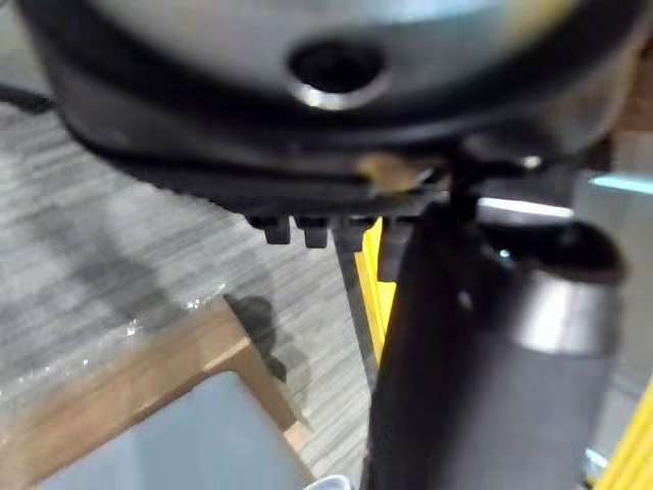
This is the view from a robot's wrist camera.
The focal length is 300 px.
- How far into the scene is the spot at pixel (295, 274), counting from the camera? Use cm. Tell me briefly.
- It's 89.6 centimeters away.
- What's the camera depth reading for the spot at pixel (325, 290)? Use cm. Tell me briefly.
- Around 99.8 centimeters.
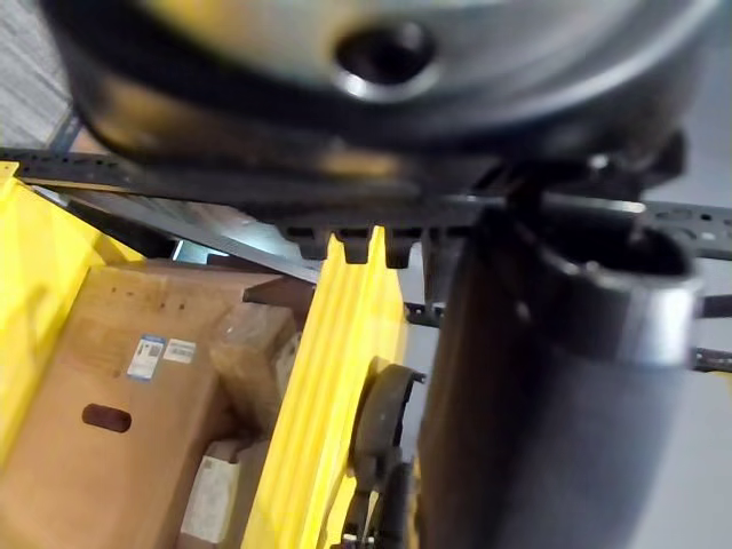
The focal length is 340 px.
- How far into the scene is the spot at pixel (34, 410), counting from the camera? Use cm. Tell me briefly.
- It's 51.0 centimeters away.
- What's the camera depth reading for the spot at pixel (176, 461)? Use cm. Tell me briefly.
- Around 44.9 centimeters.
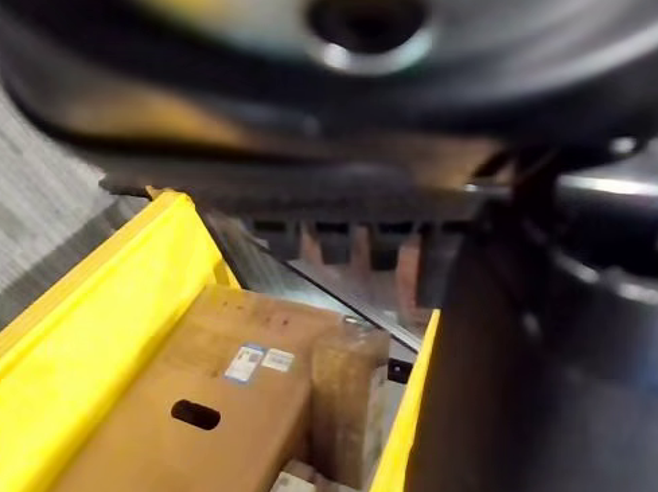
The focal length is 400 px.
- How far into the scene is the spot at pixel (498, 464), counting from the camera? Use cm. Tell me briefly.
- It's 5.7 centimeters away.
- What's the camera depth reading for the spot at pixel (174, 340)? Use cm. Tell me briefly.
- Around 67.5 centimeters.
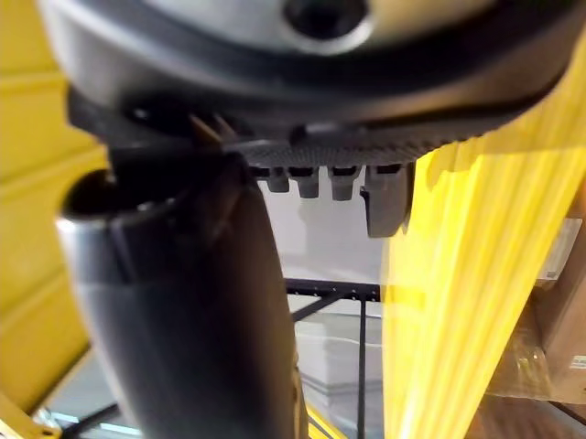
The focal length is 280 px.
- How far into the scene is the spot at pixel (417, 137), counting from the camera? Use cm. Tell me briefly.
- It's 6.2 centimeters away.
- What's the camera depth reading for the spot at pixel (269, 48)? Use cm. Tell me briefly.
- Around 4.6 centimeters.
